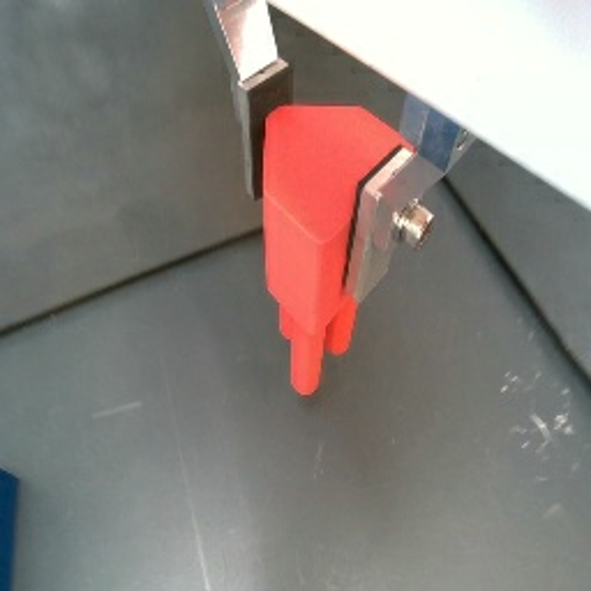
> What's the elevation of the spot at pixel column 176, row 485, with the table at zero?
It's 0.0 cm up.
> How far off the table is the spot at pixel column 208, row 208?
It's 2.3 cm up.
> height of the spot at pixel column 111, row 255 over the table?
Its height is 1.9 cm.
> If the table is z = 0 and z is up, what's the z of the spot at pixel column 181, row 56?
It's 8.3 cm up.
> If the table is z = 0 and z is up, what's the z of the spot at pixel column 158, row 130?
Its height is 6.0 cm.
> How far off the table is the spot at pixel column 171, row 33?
Its height is 9.2 cm.
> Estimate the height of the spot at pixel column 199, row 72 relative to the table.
Its height is 7.6 cm.
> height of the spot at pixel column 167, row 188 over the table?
Its height is 3.7 cm.
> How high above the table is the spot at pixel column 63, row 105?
Its height is 7.7 cm.
